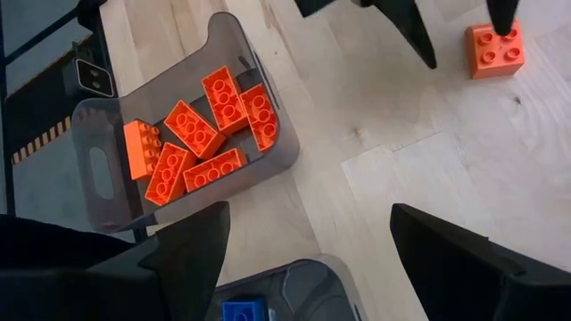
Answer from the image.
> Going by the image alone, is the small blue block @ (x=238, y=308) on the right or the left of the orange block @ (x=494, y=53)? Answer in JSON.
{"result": "left"}
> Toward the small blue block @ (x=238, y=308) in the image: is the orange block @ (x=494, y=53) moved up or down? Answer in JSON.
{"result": "down"}
